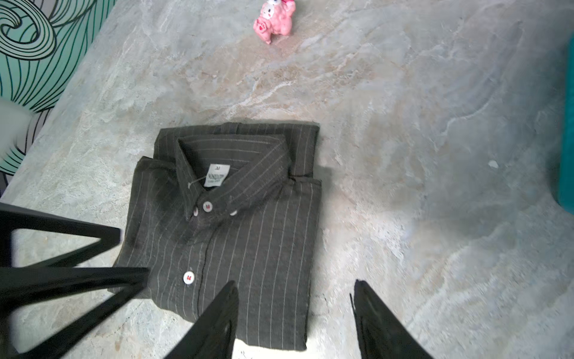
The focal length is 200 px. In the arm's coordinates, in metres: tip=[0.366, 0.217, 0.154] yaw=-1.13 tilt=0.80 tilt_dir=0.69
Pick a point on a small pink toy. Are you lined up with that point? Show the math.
Small pink toy: pixel (273, 21)
Going straight down, the gripper lands at: (323, 263)
Offset right in the image ≈ -0.055 m
Offset up in the image ≈ 0.319 m
Image right, in the arm's axes = (cos(yaw), sin(yaw)) = (cos(-1.13), sin(-1.13)) = (0.427, -0.904)
Image up, in the arm's axes = (-sin(yaw), cos(yaw)) = (0.904, 0.427)
Move = offset right × image right + offset up × image up = -0.055 × (0.427, -0.904) + 0.319 × (0.904, 0.427) = (0.265, 0.186) m
Goal = tip + move = (0.366, 0.217) + (0.265, 0.186) = (0.631, 0.403) m
Length of the move = √(0.265² + 0.186²) = 0.324 m
Lined up (within 0.02 m)? 0.324 ≥ 0.02, so no
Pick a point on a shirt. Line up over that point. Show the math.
Shirt: pixel (238, 231)
Going straight down, the gripper lands at: (323, 263)
Offset right in the image ≈ -0.086 m
Offset up in the image ≈ 0.033 m
Image right, in the arm's axes = (cos(yaw), sin(yaw)) = (cos(-1.13), sin(-1.13)) = (0.427, -0.904)
Image up, in the arm's axes = (-sin(yaw), cos(yaw)) = (0.904, 0.427)
Move = offset right × image right + offset up × image up = -0.086 × (0.427, -0.904) + 0.033 × (0.904, 0.427) = (-0.007, 0.092) m
Goal = tip + move = (0.366, 0.217) + (-0.007, 0.092) = (0.359, 0.309) m
Length of the move = √((-0.007)² + 0.092²) = 0.092 m
Lined up already (within 0.02 m)? 0.092 ≥ 0.02, so no
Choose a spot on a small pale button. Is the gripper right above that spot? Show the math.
Small pale button: pixel (188, 277)
Going straight down, the gripper lands at: (323, 263)
Offset right in the image ≈ -0.139 m
Offset up in the image ≈ -0.012 m
Image right, in the arm's axes = (cos(yaw), sin(yaw)) = (cos(-1.13), sin(-1.13)) = (0.427, -0.904)
Image up, in the arm's axes = (-sin(yaw), cos(yaw)) = (0.904, 0.427)
Move = offset right × image right + offset up × image up = -0.139 × (0.427, -0.904) + (-0.012) × (0.904, 0.427) = (-0.070, 0.121) m
Goal = tip + move = (0.366, 0.217) + (-0.070, 0.121) = (0.296, 0.338) m
Length of the move = √((-0.070)² + 0.121²) = 0.140 m
Lined up (within 0.02 m)? 0.140 ≥ 0.02, so no
